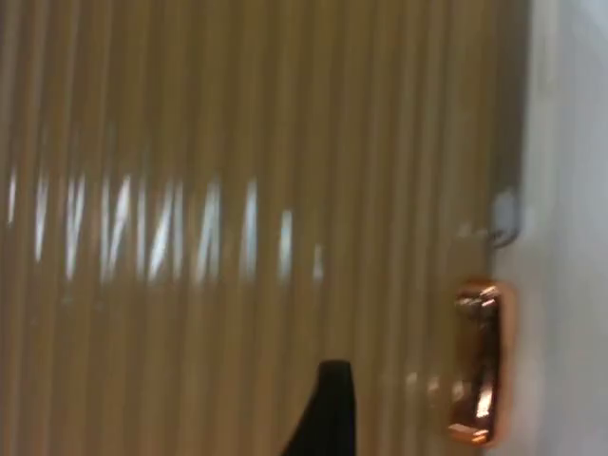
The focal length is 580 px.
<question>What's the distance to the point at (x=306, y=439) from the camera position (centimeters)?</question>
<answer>8.8</answer>
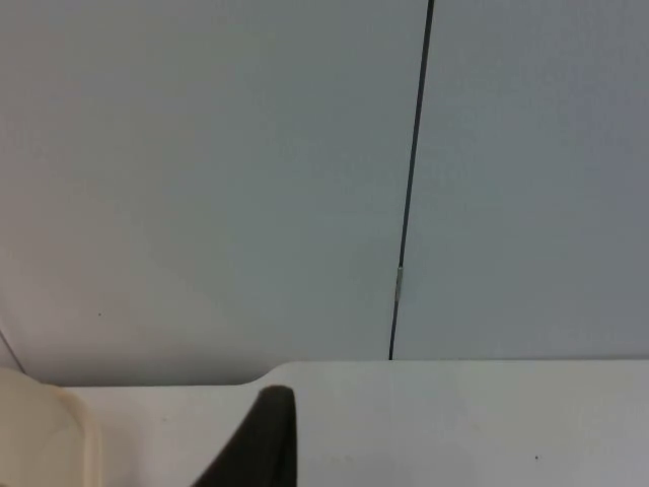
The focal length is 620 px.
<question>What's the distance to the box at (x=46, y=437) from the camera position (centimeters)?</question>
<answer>39.2</answer>
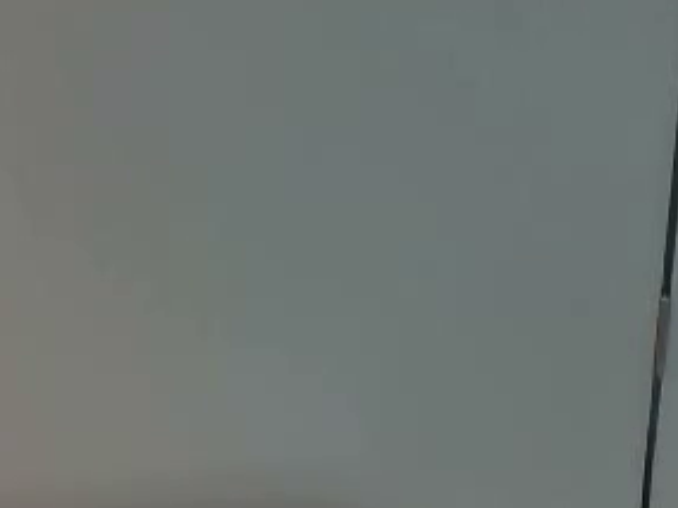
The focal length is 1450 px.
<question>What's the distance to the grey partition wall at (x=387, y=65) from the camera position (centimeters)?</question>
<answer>47.1</answer>
